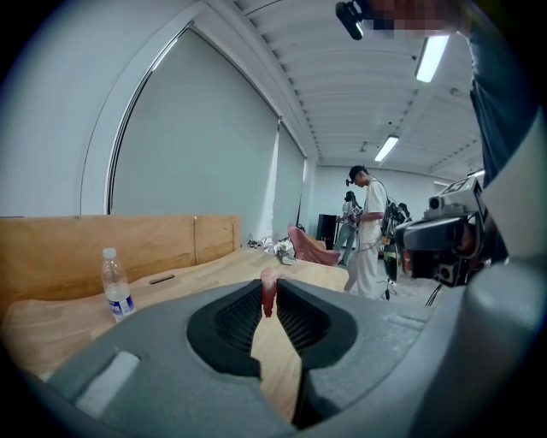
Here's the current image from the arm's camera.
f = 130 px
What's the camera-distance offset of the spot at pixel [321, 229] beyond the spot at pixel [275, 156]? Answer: ~5.5 ft
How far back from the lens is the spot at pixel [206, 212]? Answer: ~3.2 ft
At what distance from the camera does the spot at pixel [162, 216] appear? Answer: ~1.6 ft
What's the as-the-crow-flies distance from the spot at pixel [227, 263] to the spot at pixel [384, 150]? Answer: ~11.4 ft
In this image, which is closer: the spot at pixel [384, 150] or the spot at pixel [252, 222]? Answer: the spot at pixel [252, 222]
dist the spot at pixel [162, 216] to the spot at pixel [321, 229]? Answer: ~12.1 ft
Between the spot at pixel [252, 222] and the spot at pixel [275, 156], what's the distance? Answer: ~3.6 ft
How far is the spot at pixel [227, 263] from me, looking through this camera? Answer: ~2.4 ft
